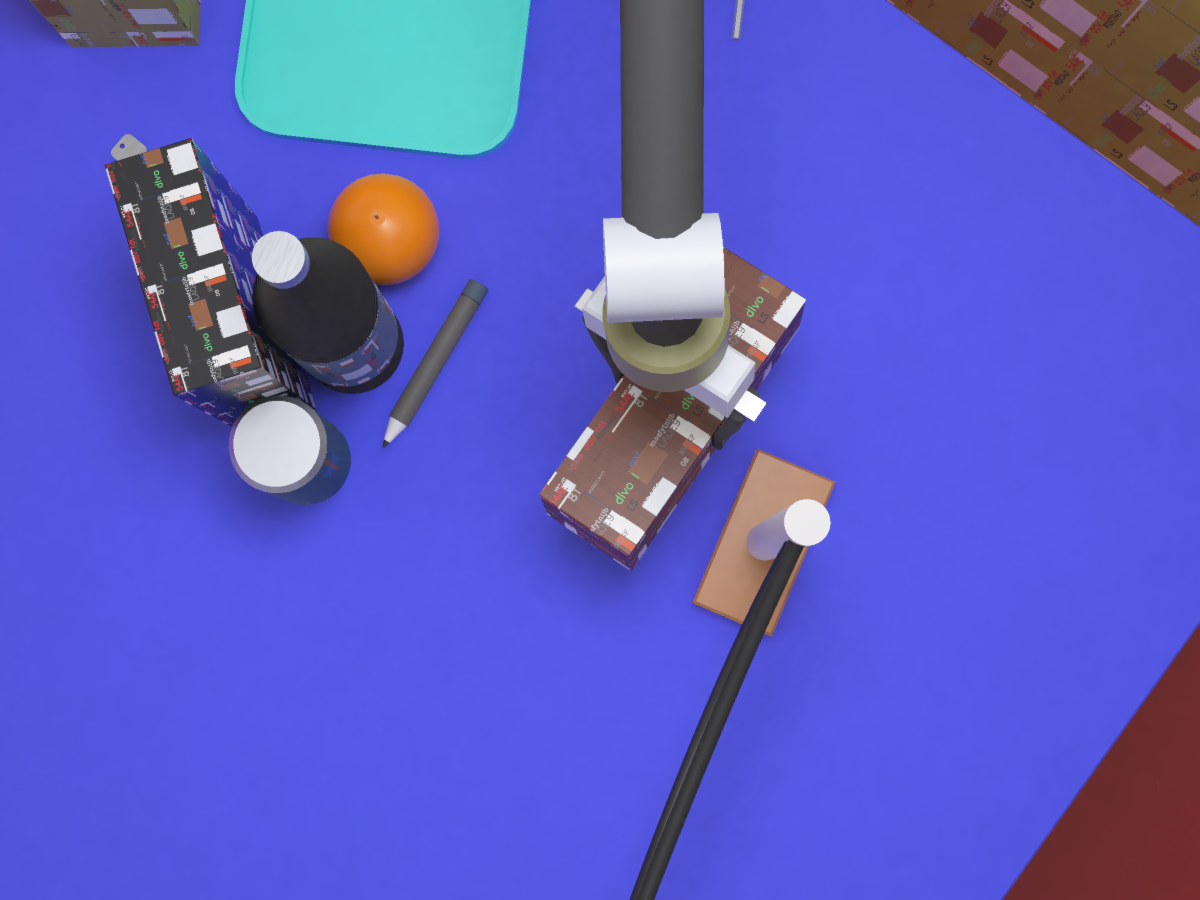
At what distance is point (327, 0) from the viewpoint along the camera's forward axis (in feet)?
4.207

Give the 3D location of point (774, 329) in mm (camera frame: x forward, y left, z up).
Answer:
(1116, -116, 80)

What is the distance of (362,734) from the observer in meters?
1.230

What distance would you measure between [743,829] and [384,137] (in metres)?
0.579

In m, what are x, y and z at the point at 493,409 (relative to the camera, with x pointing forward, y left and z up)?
(1.254, 0.079, 0.030)

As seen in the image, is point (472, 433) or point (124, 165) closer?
point (124, 165)

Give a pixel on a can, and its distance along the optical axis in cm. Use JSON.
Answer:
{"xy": [289, 450], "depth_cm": 112.8}

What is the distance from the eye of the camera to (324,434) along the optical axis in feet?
3.715

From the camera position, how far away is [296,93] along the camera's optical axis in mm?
1275

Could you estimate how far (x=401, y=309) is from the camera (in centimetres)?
126.2

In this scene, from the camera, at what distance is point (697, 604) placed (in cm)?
122.7

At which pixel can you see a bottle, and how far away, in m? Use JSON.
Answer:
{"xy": [325, 312], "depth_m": 1.037}

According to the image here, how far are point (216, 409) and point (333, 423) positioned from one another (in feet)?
0.447

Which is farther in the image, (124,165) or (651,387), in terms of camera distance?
(124,165)

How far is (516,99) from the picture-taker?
1.267 m

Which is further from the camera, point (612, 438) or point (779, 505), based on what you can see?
point (779, 505)

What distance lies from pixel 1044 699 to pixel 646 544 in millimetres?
332

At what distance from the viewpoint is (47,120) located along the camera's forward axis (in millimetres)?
1275

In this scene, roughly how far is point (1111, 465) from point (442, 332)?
506 mm
